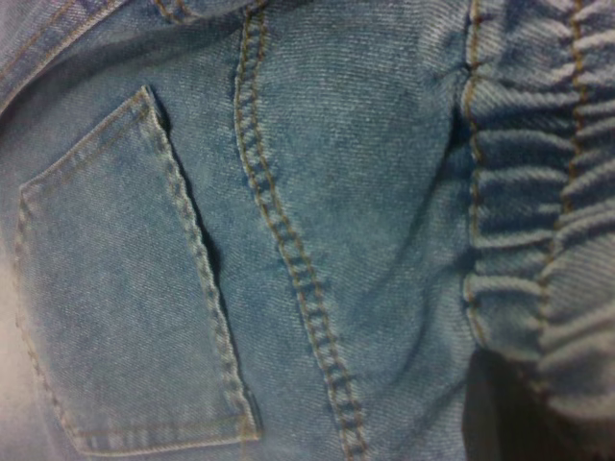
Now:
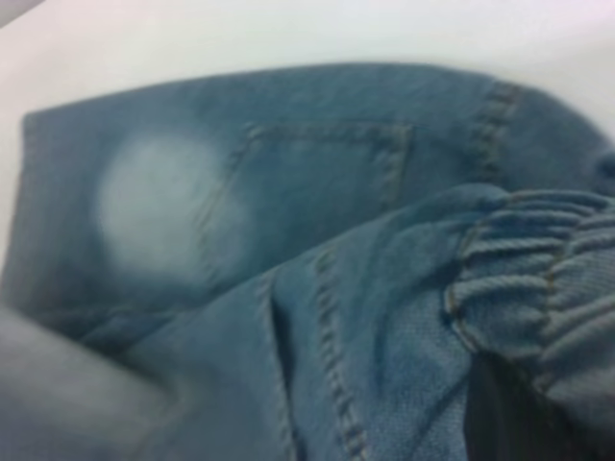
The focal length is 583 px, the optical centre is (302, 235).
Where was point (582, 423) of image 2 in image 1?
on the gripper
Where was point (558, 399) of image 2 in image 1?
on the gripper
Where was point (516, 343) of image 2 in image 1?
moved
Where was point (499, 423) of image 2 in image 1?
on the gripper
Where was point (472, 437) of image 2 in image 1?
on the gripper
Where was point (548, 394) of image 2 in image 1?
on the gripper
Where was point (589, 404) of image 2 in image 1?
on the gripper
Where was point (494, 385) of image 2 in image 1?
on the gripper
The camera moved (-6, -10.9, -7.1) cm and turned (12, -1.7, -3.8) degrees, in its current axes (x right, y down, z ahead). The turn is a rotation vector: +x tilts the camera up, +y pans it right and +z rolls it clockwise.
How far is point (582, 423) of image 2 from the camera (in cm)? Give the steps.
Same point in image 1: it moves with the camera, so can't triangulate
Depth ≈ 10.5 cm
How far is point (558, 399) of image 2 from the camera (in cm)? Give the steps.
Same point in image 1: it moves with the camera, so can't triangulate
Depth ≈ 11.2 cm
